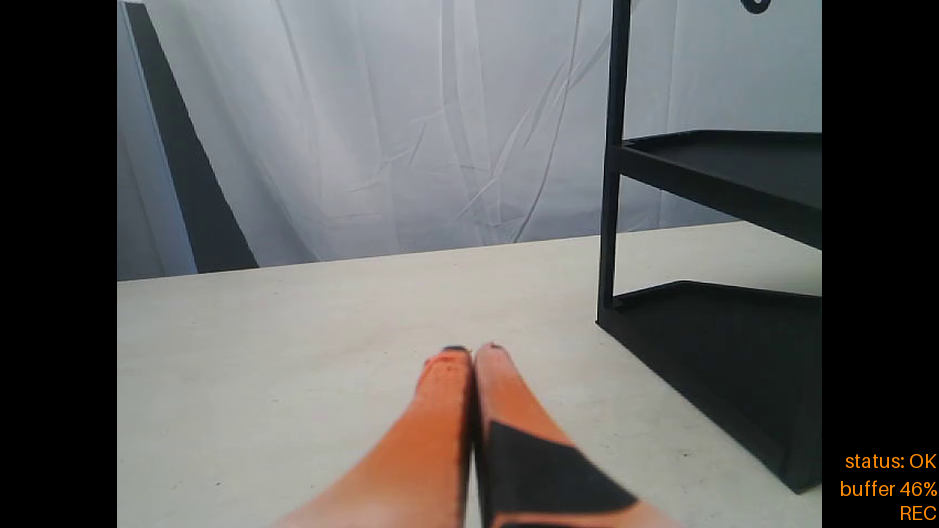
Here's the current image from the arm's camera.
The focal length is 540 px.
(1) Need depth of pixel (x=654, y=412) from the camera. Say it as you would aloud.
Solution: Four hundred eighteen millimetres
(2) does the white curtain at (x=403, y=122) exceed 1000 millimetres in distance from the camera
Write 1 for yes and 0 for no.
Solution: 0
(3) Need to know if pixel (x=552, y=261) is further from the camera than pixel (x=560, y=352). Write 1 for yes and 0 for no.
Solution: 1
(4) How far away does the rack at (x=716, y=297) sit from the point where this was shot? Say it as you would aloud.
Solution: Five hundred forty-seven millimetres
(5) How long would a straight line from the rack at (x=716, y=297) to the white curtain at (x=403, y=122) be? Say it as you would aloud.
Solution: Four hundred fifty-five millimetres
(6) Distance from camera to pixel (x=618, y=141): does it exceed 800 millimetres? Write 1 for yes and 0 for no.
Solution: 0
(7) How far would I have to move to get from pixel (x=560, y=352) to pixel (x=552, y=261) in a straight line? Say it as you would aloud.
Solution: Two hundred one millimetres
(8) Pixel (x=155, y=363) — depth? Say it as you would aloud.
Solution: Five hundred fourteen millimetres
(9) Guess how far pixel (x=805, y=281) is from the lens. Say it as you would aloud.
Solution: Five hundred ninety-nine millimetres
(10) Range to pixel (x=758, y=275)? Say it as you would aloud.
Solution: Six hundred seventeen millimetres
